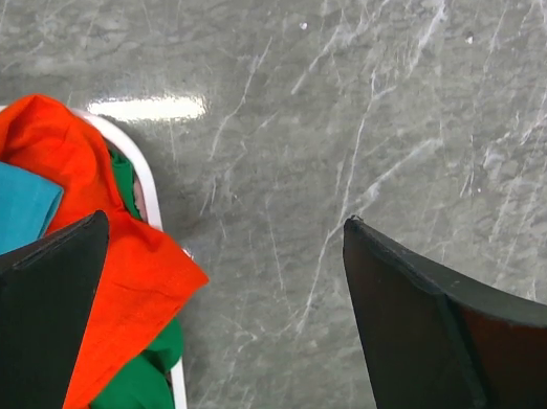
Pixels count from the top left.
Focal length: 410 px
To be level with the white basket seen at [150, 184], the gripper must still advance 11.0cm.
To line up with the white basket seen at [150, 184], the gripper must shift left.
